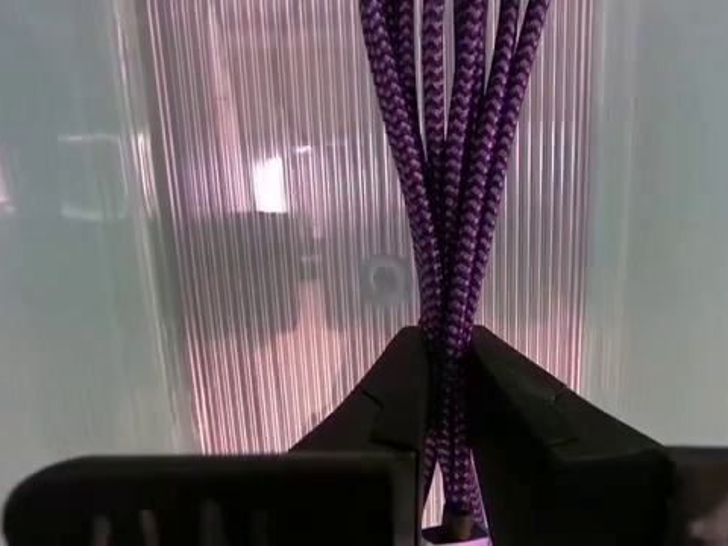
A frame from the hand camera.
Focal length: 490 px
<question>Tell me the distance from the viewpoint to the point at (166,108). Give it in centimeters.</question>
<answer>Its depth is about 13.2cm.</answer>
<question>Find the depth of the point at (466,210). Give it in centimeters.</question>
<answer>Depth: 9.0cm.</answer>
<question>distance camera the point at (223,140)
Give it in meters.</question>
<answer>Approximately 0.133m.</answer>
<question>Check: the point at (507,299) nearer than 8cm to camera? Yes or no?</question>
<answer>No</answer>
